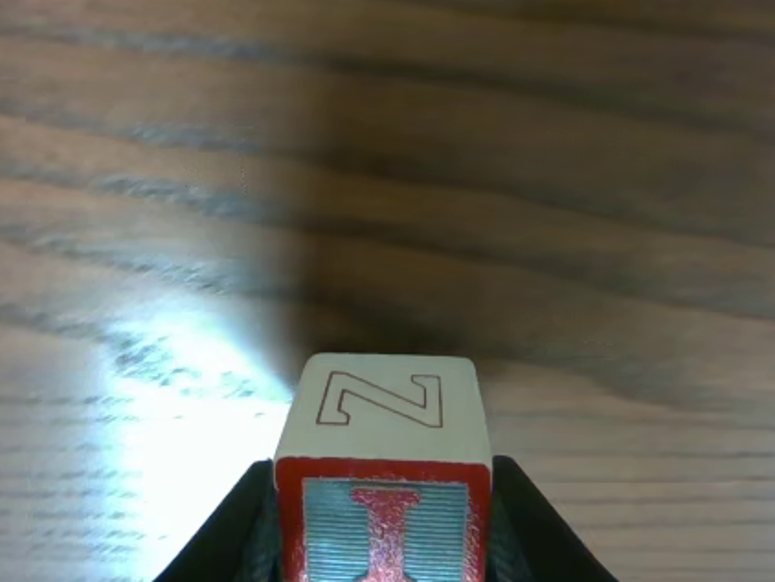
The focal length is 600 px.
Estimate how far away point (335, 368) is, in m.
0.10
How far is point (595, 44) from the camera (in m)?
0.10
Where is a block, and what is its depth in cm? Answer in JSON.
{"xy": [384, 456], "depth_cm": 8.0}
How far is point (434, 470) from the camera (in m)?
0.08
